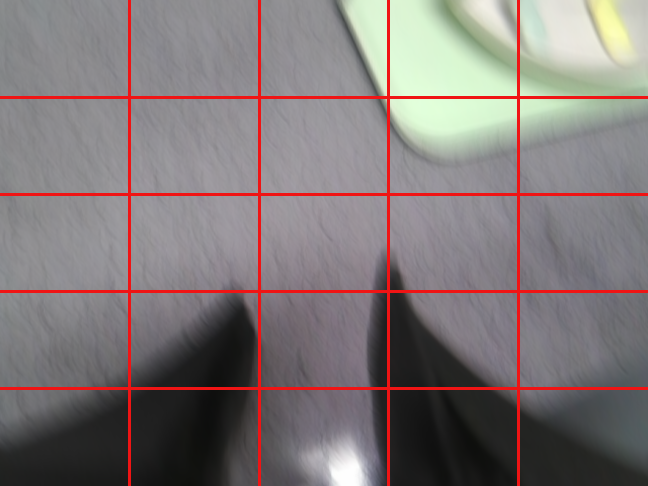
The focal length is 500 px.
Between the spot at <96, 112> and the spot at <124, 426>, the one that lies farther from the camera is the spot at <96, 112>.
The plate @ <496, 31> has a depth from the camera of 33.3 centimetres.
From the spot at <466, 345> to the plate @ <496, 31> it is 20.6 centimetres.
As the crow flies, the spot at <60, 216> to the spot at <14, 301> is 4.8 centimetres.
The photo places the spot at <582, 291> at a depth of 29.9 centimetres.
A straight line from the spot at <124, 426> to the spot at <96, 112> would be 26.9 centimetres long.
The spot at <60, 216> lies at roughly 26.6 centimetres from the camera.
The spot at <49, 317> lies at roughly 24.5 centimetres from the camera.
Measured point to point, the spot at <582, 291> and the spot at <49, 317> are 29.4 centimetres apart.
